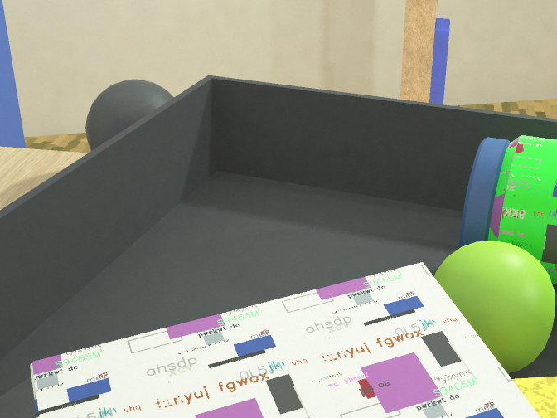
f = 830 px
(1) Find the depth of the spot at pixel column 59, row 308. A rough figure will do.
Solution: It's 18 inches away.
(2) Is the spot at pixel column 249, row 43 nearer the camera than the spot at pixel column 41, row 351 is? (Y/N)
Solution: N
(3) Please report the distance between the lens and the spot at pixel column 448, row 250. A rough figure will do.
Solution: It's about 20 inches away.
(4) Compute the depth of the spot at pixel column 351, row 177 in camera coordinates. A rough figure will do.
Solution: Around 23 inches.
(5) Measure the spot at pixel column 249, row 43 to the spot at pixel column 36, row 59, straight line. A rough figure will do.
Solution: Straight line: 29 inches.
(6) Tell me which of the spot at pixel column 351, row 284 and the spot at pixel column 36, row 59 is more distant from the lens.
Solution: The spot at pixel column 36, row 59 is more distant.
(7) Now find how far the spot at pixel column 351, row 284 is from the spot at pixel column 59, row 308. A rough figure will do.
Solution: I'd say 8 inches.
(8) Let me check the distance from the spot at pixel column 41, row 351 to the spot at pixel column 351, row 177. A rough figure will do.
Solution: Around 10 inches, point to point.
